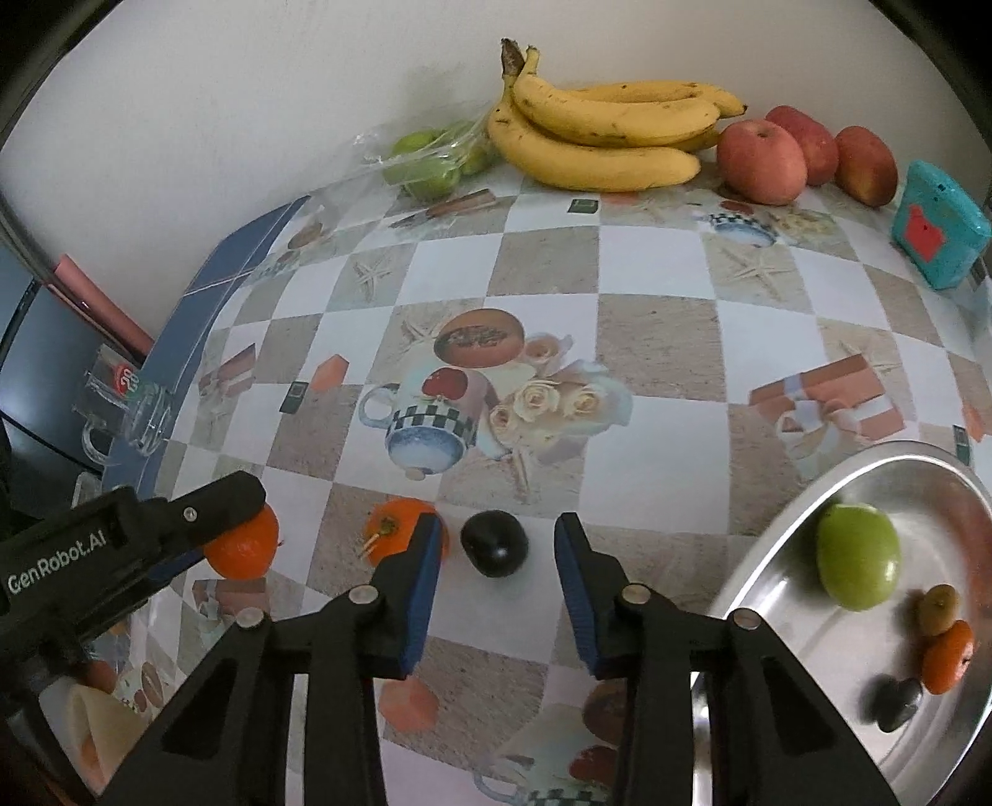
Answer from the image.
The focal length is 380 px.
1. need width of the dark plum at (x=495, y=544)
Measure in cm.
Around 2.5 cm, I'd say.
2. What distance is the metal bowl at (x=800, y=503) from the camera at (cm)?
10.0 cm from the camera.
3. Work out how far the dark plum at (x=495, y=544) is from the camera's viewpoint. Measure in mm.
Its depth is about 139 mm.
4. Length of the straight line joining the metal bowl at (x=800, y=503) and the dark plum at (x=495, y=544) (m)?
Looks like 0.116 m.
